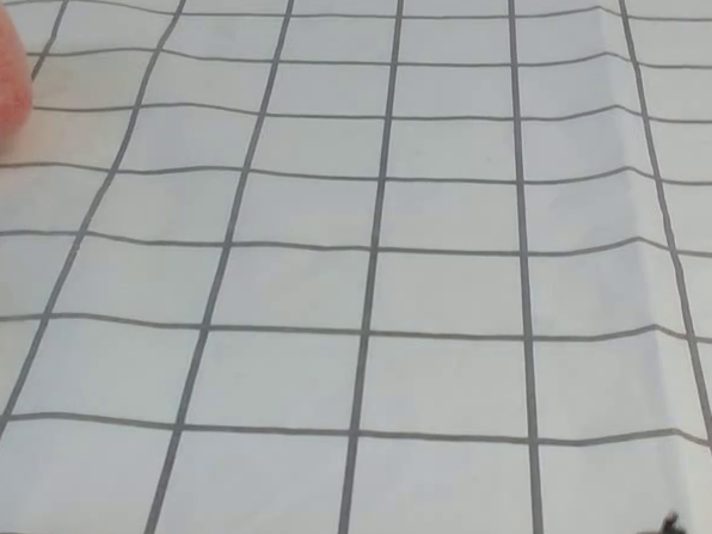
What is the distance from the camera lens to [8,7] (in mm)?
482

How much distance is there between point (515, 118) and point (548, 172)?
3.6 centimetres

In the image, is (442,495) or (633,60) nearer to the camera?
(442,495)

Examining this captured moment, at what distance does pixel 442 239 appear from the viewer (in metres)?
0.35

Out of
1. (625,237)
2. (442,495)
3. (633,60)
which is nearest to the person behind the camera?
(442,495)

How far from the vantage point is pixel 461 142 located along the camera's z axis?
0.39 metres

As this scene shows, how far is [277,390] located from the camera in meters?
0.30

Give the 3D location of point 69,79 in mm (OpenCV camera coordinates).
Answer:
(-113, -74, 437)

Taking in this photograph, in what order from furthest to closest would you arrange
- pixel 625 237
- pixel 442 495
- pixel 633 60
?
pixel 633 60 → pixel 625 237 → pixel 442 495

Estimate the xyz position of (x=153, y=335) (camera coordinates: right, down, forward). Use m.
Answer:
(-0.060, 0.020, 0.319)

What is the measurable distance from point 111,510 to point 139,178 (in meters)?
0.14

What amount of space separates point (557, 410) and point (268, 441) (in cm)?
7.9

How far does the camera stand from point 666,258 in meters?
0.34

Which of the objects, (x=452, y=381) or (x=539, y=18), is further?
(x=539, y=18)

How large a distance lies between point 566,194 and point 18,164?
0.19 metres

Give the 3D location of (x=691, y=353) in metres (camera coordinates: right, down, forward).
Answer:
(0.096, 0.025, 0.308)

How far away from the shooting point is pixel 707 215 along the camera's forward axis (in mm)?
358

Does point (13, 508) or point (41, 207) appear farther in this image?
point (41, 207)

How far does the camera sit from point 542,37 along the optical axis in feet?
1.49

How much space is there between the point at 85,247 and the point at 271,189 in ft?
0.22

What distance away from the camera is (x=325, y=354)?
31.1 cm

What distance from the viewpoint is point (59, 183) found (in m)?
0.38

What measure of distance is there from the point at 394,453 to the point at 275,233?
102 mm
